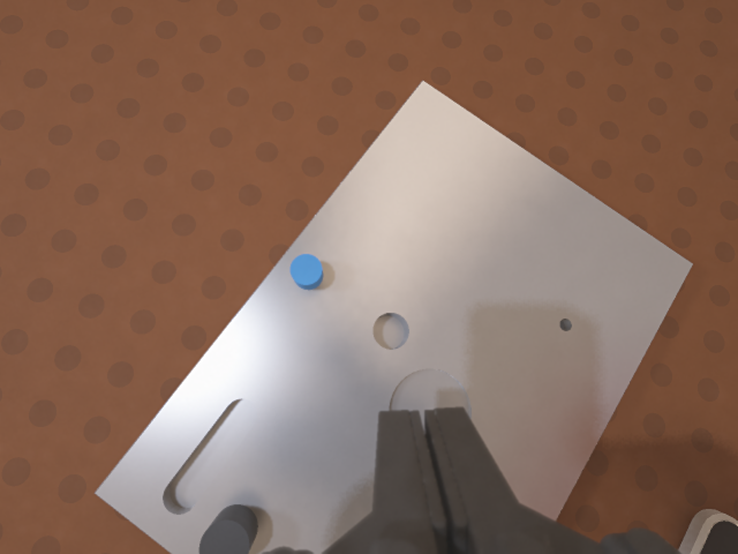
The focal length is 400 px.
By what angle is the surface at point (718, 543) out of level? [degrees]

0

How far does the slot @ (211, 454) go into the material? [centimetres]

0.6

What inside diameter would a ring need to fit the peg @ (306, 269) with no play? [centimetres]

1.2

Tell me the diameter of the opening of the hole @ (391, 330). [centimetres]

1.4

